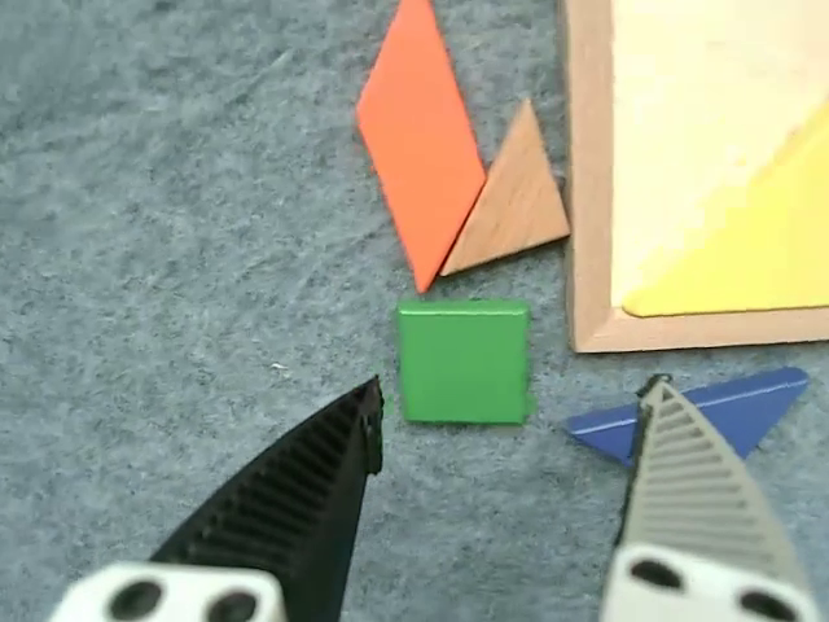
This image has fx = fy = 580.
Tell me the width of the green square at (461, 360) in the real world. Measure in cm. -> Approximately 4cm
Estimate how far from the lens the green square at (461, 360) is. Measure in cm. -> Approximately 16cm
